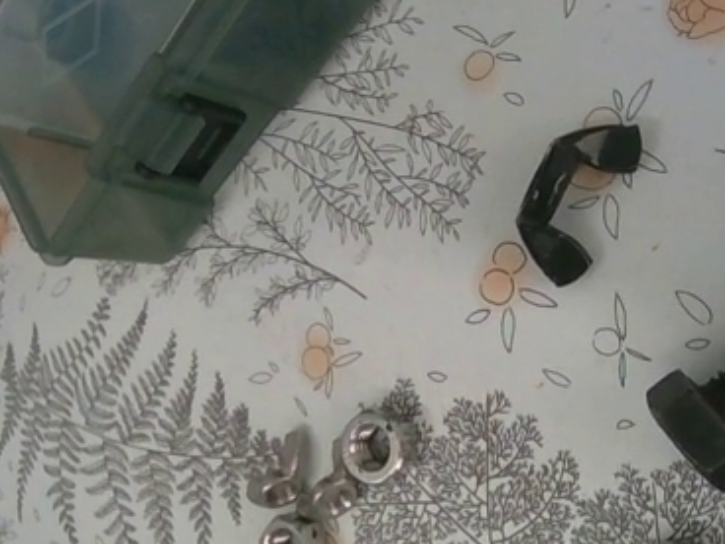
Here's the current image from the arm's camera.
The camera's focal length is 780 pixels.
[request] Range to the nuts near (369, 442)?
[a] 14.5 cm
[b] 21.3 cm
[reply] b
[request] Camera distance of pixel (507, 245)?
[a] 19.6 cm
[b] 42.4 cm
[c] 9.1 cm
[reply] a
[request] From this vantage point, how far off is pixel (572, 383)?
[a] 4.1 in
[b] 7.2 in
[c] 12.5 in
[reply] b
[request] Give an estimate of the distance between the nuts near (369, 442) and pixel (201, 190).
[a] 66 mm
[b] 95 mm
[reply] b
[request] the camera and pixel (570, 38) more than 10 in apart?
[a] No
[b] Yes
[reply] a
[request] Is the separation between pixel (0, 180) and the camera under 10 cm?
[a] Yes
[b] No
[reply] b
